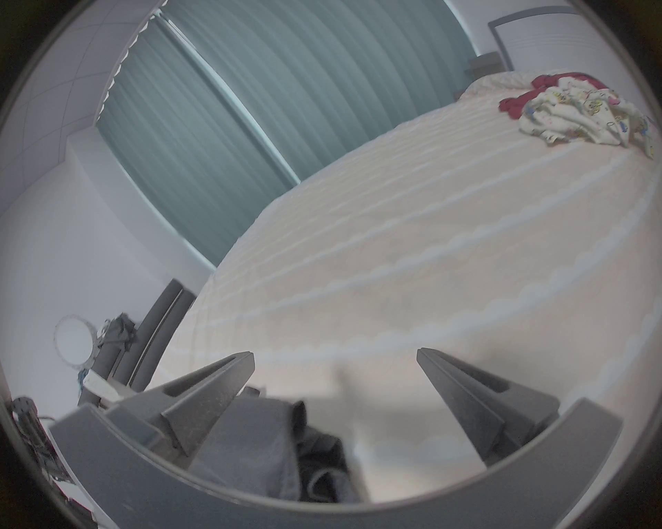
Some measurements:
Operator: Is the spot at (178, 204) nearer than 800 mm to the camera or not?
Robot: no
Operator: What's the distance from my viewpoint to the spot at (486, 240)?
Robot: 5.1 in or so.
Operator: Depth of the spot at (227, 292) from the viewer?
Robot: 16.8 in.
